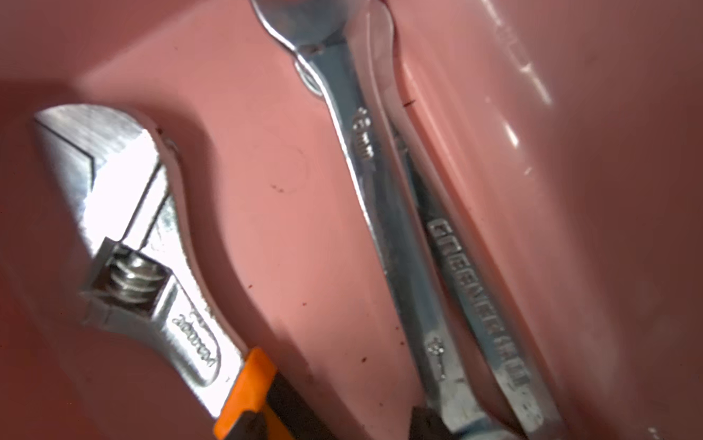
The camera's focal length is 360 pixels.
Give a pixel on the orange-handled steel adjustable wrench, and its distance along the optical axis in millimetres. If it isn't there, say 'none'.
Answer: (148, 248), 97 millimeters
